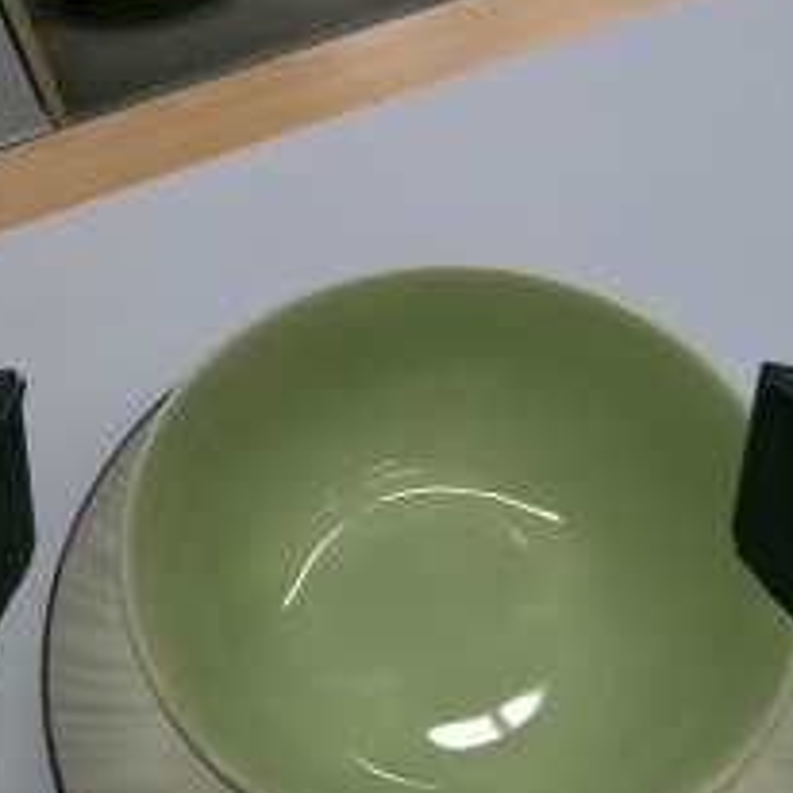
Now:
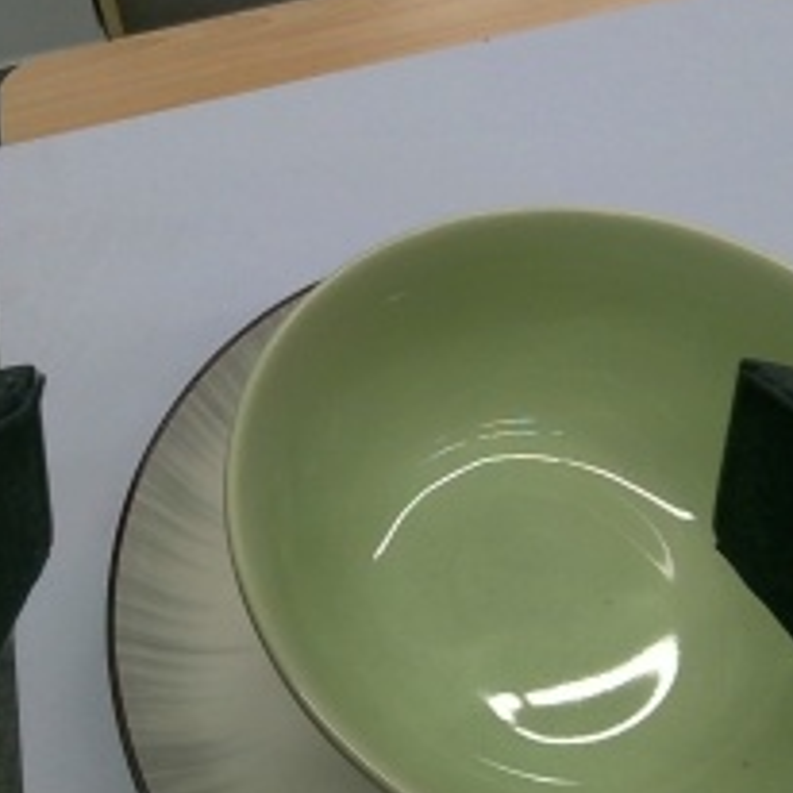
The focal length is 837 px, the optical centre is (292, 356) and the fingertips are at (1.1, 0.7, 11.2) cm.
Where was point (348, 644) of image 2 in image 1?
[266, 688]
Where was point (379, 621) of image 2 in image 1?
[294, 662]
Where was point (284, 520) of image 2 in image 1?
[187, 578]
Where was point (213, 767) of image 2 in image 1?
out of view
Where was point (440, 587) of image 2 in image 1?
[350, 621]
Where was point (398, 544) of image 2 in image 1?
[309, 586]
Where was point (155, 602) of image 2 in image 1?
[87, 669]
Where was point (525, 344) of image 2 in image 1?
[407, 390]
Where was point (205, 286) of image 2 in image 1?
[127, 366]
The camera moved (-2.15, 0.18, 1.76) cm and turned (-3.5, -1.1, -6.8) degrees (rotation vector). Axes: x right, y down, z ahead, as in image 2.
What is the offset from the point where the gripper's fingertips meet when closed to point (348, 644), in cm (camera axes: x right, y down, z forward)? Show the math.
Same point in image 1: (266, 688)
Lens distortion: small
Corrected for the turn = (266, 688) rotated by (3.5, 1.1, 6.8) degrees = (247, 626)
Disparity in x = 247 - 348 = -101 px
Pixels from centre = 247 - 292 = -45 px
Depth = (focal length · move right - pixels from centre · move ahead) / disparity = (837 · (-2.15) - (-45) · 1.76) / (-101) = (-1799.55 - (-79.2)) / (-101) = -1720.35 / (-101) = 17.0 cm
Right of the camera = (x - centre x) · depth / focal length = (348 - 292) · 17.0 / 837 = 1.1 cm
Down from the camera = (y - centre y) · depth / focal length = (644 - 356) · 17.0 / 837 = 5.8 cm
Offset = (right, down, depth) - fingertips = (1.1, 5.8, 17.0) - (1.1, 0.7, 11.2) = (0.0, 5.1, 5.8) cm
Would the fingertips close on that exact spot? no
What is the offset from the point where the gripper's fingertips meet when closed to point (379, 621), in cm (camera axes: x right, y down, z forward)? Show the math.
Same point in image 1: (294, 662)
Lens distortion: small
Corrected for the turn = (294, 662) rotated by (3.5, 1.1, 6.8) degrees = (277, 604)
Disparity in x = 277 - 379 = -102 px
Pixels from centre = 277 - 292 = -15 px
Depth = (focal length · move right - pixels from centre · move ahead) / disparity = (837 · (-2.15) - (-15) · 1.76) / (-102) = (-1799.55 - (-26.4)) / (-102) = -1773.15 / (-102) = 17.4 cm
Right of the camera = (x - centre x) · depth / focal length = (379 - 292) · 17.4 / 837 = 1.8 cm
Down from the camera = (y - centre y) · depth / focal length = (621 - 356) · 17.4 / 837 = 5.5 cm
Offset = (right, down, depth) - fingertips = (1.8, 5.5, 17.4) - (1.1, 0.7, 11.2) = (0.7, 4.8, 6.2) cm
Would the fingertips close on that exact spot? no
